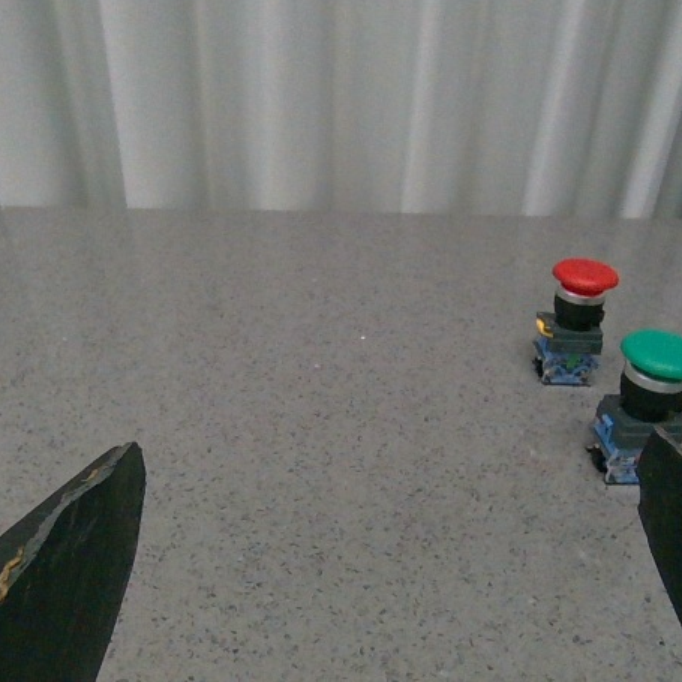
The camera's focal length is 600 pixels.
Input: Determine whether the green button located at <658, 352> is within 40 centimetres of the end-effector fingertips.
Output: yes
Input: distance left right from fingers to the red button located at <588, 278>?
Output: It's 14.5 centimetres to the right.
Input: Would a 10 centimetres advance of the TCP along its approach vector fall short of the red button located at <588, 278>?
Output: yes
